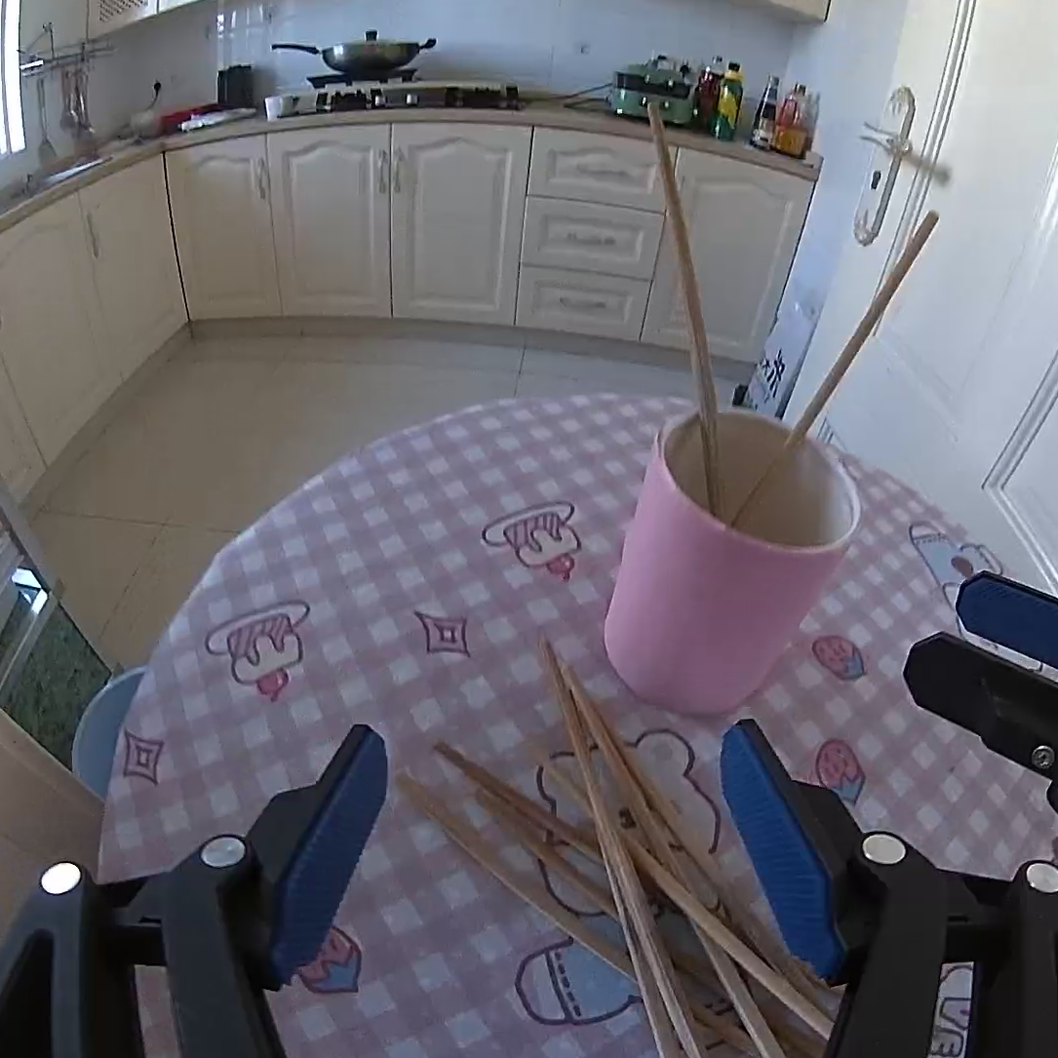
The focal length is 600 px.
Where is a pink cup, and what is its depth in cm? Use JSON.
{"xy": [709, 603], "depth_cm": 20.3}
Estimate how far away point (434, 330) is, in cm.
180.7
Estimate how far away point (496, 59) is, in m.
1.484
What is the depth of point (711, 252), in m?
1.545
